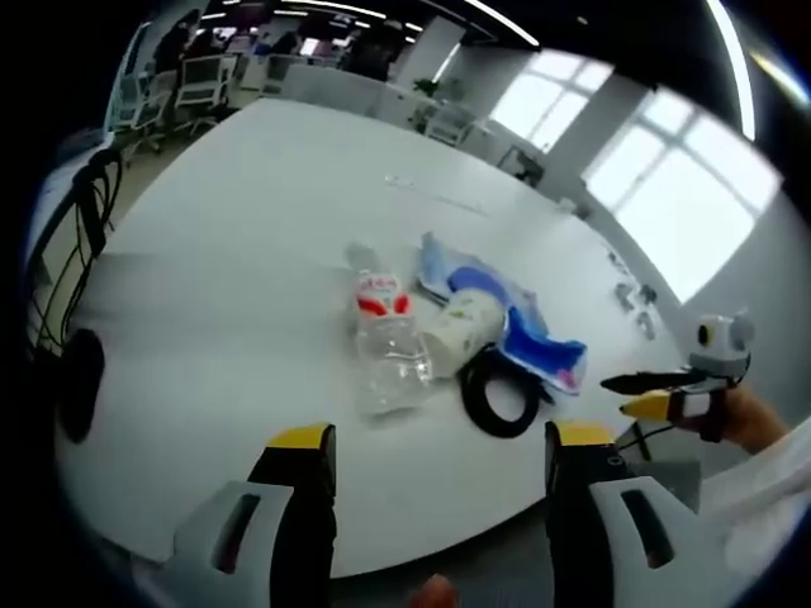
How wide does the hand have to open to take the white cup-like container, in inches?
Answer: 2.1
